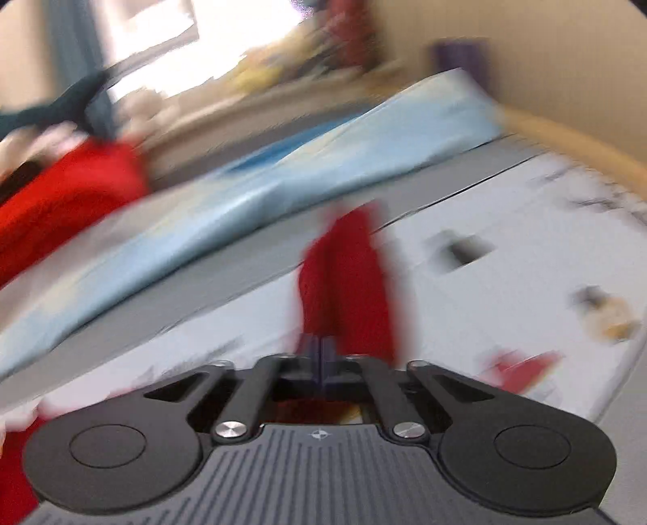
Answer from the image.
Q: Check whether the spot at (519, 86) lies at a greater depth than the spot at (357, 181). Answer in JSON.
A: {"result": true}
Q: Check: the spot at (188, 351) nearer than 12 centimeters to camera? Answer in JSON.
A: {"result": false}
Q: Which one's nearer, the spot at (236, 110) or the spot at (151, 210)? Answer in JSON.
A: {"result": "spot at (151, 210)"}
Q: Is the spot at (391, 379) further away from the camera than the spot at (122, 297)? Answer in JSON.
A: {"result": false}
